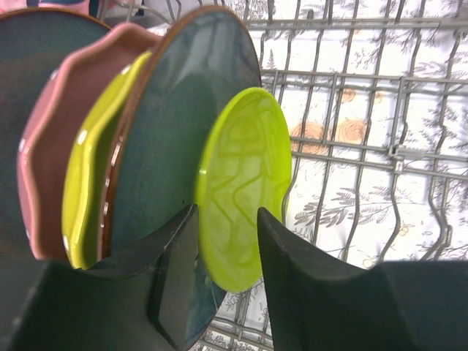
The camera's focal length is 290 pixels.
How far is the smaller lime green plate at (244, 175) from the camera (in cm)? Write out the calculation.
Real size ~ 12.9 cm
Edges: (215, 282), (267, 91)
Size in pixels = sqrt((267 - 215)**2 + (282 - 91)**2) = 198 px
Distance = focal length * real size / size in pixels = 290 * 12.9 / 198 = 18.9 cm
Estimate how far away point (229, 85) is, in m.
0.175
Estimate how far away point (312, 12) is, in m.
0.300
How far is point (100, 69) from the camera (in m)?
0.156
